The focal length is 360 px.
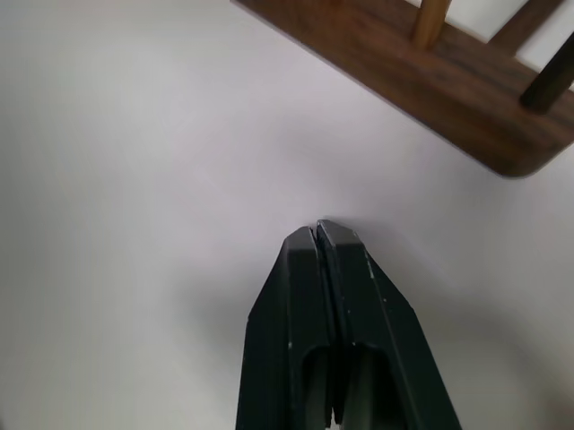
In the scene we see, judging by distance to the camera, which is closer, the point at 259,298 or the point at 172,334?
the point at 259,298

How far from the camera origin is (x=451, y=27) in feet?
0.357

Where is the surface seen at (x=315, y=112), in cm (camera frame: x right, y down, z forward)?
(1.2, -3.8, 13.2)

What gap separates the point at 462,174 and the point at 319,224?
0.183 feet

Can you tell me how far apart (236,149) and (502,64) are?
89 mm

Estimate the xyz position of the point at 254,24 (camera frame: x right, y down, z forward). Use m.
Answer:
(-0.012, -0.081, 0.150)

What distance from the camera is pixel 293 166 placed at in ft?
0.409

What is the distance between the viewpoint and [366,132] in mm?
127

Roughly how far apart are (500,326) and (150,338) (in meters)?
0.103

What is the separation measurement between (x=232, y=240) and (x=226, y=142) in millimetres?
38

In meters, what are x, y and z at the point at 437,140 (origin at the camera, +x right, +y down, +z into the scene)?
(0.055, -0.026, 0.125)

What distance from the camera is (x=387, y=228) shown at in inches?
4.47

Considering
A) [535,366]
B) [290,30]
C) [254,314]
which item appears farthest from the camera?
[290,30]

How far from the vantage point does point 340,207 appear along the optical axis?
0.118 meters

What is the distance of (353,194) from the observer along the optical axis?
0.389ft

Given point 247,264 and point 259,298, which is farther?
point 247,264

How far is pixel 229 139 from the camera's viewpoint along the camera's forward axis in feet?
0.430

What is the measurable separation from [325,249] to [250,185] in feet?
0.170

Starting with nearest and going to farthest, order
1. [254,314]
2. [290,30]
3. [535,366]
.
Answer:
[254,314] → [535,366] → [290,30]

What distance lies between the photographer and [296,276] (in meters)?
0.069

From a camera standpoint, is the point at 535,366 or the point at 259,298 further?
the point at 535,366

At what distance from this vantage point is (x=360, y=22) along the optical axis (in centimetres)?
11.7
